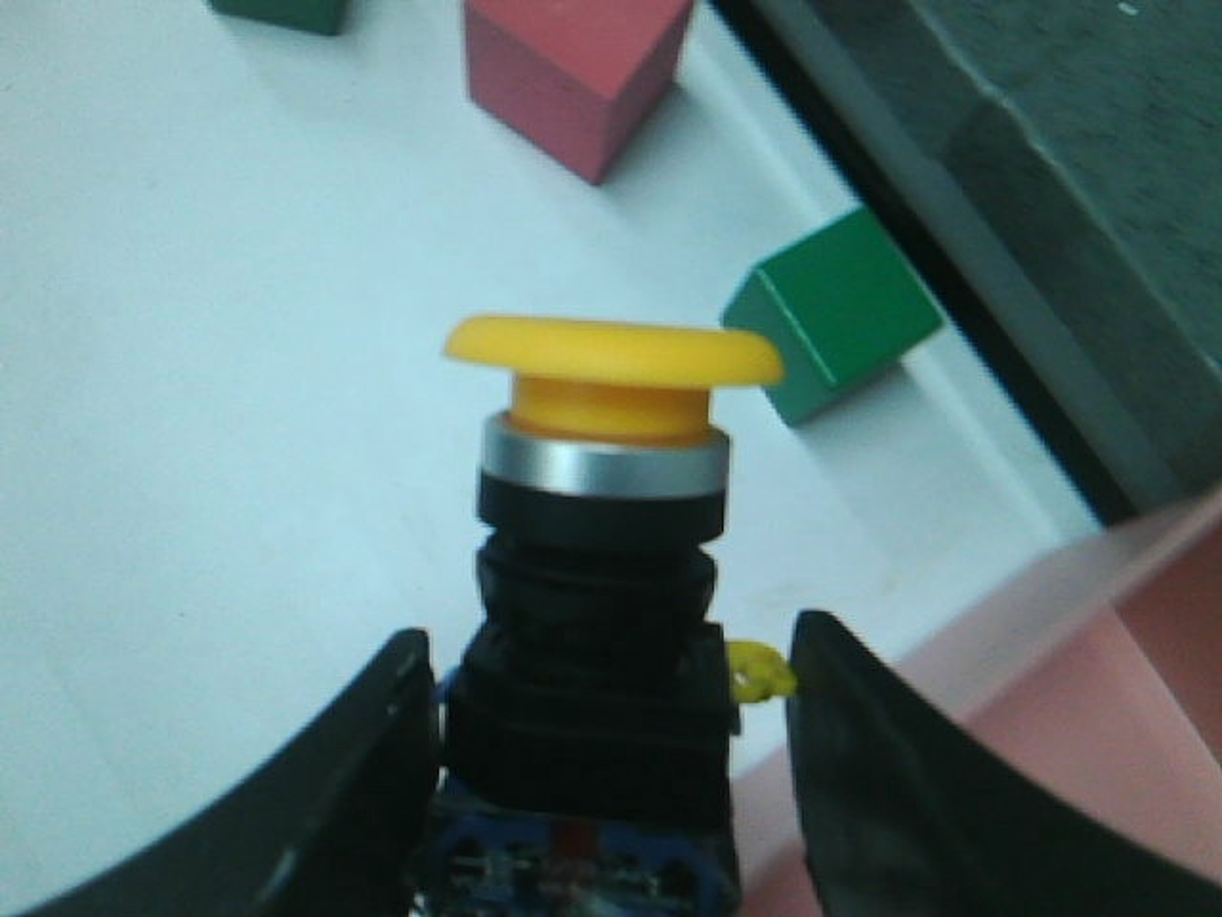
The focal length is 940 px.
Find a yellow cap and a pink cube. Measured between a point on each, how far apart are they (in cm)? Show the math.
Yellow cap: pixel (592, 381), depth ≈ 9.1 cm
Pink cube: pixel (569, 71), depth ≈ 31.0 cm
Offset across the image ≈ 11.5 cm
Depth offset = 31.0 − 9.1 = 21.9 cm
Total distance = √(offset across the image² + depth offset²) = √(11.5² + 21.9²) = 24.7 cm
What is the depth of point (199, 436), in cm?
32.3
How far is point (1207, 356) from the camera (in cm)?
27.3
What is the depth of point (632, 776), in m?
0.094
